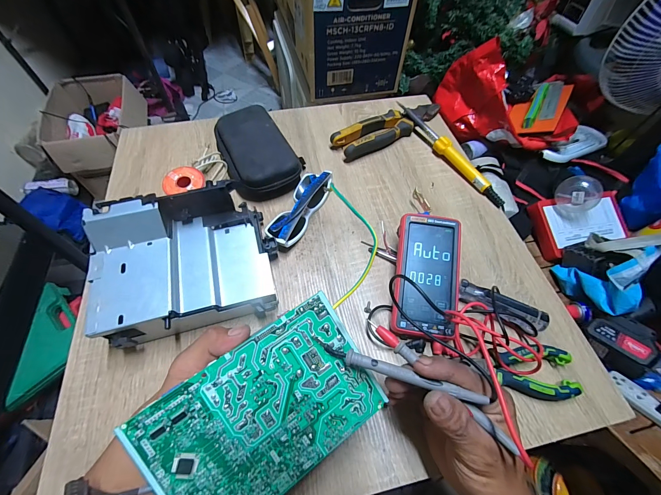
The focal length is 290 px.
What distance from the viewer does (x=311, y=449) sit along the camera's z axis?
9.25 inches

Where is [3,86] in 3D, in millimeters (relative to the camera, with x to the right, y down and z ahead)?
(-1340, -662, 1188)

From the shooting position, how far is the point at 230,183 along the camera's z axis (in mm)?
344

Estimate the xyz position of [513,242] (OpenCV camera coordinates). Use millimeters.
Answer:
(265, -8, 422)

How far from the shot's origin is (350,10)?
2.253ft

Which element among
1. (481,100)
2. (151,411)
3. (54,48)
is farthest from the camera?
(54,48)

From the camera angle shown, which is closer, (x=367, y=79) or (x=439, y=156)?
(x=439, y=156)

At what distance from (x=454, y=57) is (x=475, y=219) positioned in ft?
2.518

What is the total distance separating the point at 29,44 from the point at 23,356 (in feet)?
4.715

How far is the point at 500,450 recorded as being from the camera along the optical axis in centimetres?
21.7

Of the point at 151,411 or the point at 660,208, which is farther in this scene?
the point at 660,208

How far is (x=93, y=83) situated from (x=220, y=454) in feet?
5.480

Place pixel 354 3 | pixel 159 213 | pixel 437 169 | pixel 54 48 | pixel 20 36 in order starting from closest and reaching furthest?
pixel 159 213
pixel 437 169
pixel 354 3
pixel 20 36
pixel 54 48

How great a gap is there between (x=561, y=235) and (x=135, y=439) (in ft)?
3.156

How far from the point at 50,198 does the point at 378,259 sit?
140.0 centimetres

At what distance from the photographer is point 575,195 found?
0.723 meters

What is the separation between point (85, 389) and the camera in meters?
0.310

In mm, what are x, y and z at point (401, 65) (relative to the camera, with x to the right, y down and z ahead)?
(202, -520, 827)

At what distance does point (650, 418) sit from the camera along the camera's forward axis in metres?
0.548

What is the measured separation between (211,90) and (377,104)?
155.7cm

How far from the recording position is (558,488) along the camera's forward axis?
0.722m

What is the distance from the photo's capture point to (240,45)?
1.912m

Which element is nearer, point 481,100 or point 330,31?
point 330,31
